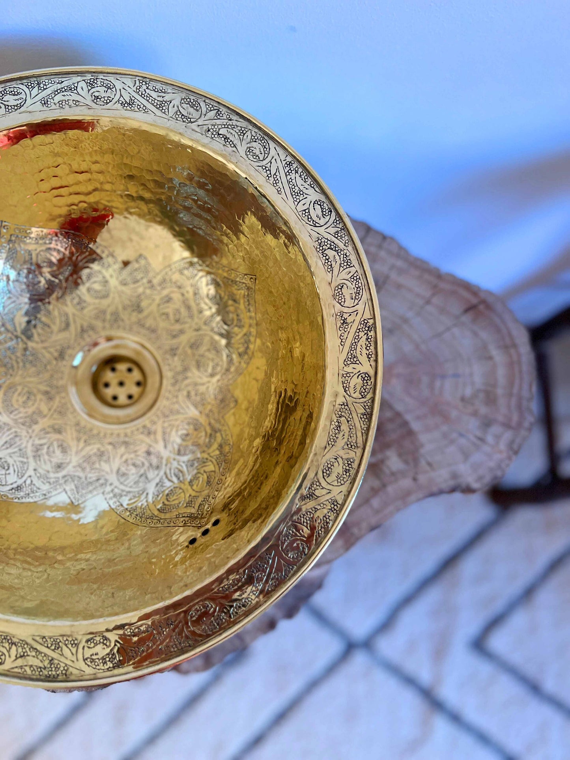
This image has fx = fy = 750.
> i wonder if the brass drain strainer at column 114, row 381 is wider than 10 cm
no
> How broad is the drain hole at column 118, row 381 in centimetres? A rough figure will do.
4 cm
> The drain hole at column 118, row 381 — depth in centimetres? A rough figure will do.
52 cm
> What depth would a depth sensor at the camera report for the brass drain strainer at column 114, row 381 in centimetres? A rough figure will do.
52 cm
